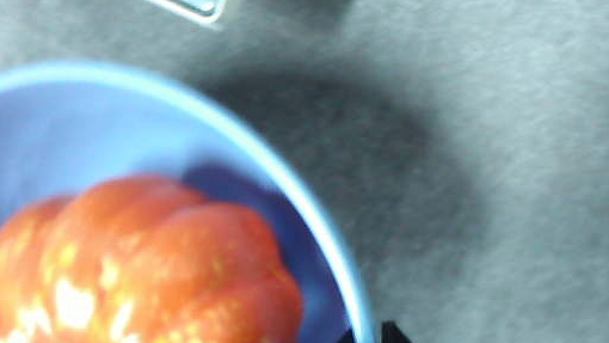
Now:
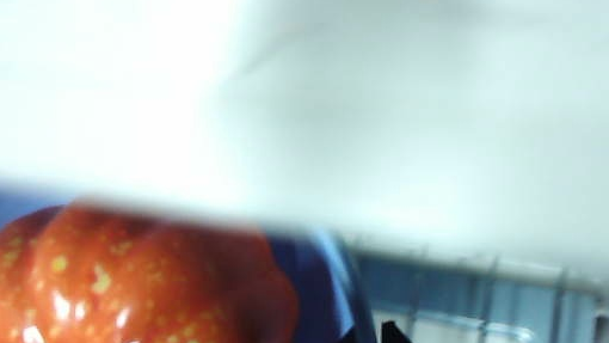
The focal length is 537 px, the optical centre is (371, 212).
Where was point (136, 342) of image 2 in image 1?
moved
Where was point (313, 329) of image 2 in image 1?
moved
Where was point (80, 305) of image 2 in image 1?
moved
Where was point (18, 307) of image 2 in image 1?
moved
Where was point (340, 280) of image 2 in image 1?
moved
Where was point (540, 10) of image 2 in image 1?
out of view
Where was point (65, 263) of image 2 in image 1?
moved
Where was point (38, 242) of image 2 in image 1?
moved
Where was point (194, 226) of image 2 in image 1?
moved
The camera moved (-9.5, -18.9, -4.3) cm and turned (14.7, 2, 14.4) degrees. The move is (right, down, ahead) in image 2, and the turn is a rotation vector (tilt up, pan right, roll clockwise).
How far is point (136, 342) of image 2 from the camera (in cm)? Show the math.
In image 1: it moved, so can't triangulate
Depth by eye ≈ 9.7 cm
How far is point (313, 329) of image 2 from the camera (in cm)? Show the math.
In image 1: it moved, so can't triangulate
Depth by eye ≈ 12.2 cm
